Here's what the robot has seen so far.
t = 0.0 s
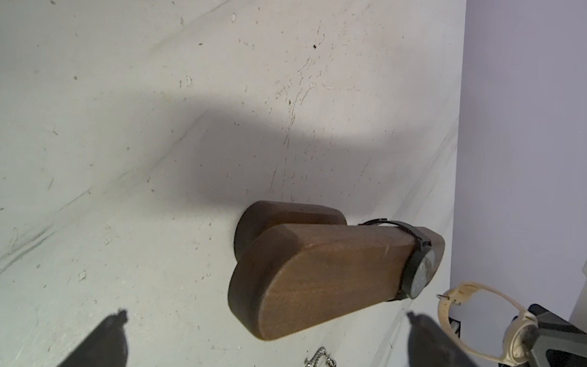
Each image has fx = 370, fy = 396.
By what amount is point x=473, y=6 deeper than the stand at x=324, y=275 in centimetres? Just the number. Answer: 47.6
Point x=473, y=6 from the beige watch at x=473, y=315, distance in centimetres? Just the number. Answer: 54.9
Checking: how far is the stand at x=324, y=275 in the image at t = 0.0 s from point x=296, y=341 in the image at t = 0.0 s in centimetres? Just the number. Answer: 17.0
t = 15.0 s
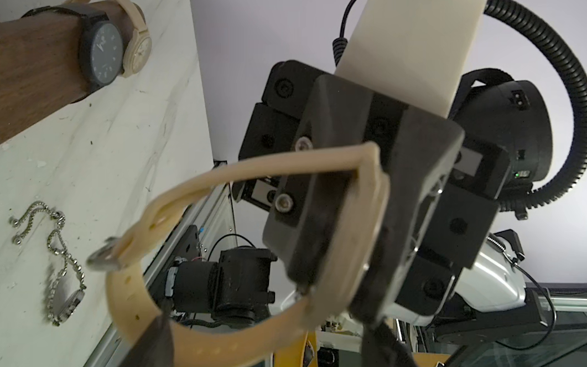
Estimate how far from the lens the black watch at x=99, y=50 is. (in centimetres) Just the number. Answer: 22.4
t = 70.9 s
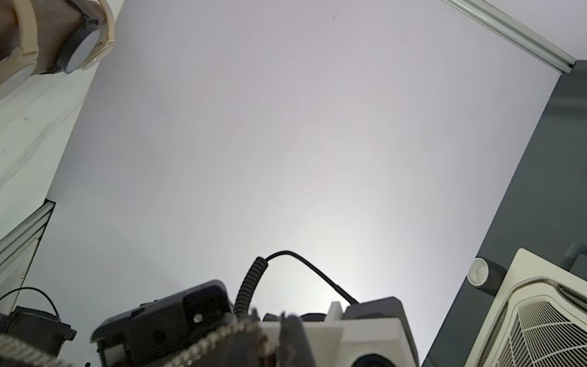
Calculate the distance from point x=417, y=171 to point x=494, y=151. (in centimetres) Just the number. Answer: 20.1
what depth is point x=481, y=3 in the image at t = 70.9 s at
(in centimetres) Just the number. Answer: 80.3
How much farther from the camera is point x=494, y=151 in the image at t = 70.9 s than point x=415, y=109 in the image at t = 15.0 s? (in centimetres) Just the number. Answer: 78.9
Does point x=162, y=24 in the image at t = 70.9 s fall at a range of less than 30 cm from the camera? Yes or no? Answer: No
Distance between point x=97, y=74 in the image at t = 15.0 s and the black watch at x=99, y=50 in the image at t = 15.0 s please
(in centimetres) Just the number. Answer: 1.5
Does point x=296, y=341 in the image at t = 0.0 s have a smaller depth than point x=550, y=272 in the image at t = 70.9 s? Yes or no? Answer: Yes
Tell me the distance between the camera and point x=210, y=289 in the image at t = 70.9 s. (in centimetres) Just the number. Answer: 19.6
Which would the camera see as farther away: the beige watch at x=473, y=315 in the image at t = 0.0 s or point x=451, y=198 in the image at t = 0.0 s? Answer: beige watch at x=473, y=315 in the image at t = 0.0 s
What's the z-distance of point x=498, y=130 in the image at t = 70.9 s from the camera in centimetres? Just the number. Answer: 91.3
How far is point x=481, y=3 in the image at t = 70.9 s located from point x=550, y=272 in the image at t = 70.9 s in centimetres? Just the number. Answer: 175.2
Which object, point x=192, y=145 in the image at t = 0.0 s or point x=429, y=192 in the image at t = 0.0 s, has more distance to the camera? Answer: point x=429, y=192 in the image at t = 0.0 s
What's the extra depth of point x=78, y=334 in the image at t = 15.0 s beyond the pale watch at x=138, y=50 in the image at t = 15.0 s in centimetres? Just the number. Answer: 8.4
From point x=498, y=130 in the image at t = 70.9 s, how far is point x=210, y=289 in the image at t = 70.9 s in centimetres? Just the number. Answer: 90.8
